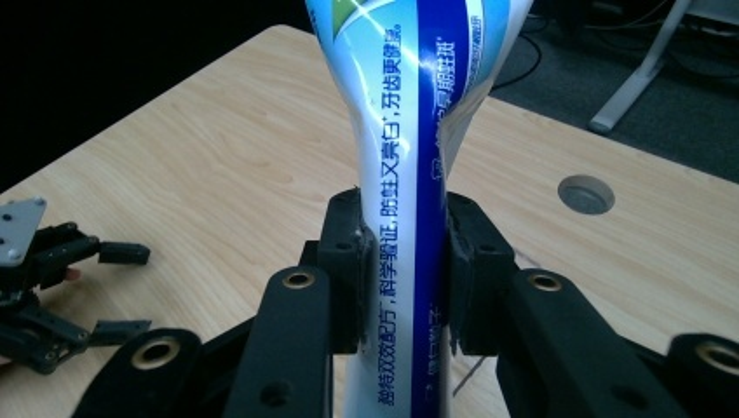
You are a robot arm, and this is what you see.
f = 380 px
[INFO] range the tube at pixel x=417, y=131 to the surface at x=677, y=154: 146 centimetres.
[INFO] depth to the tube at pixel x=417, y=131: 8 centimetres.
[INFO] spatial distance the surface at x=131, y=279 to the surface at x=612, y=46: 186 centimetres.
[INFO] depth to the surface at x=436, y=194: 9 centimetres.
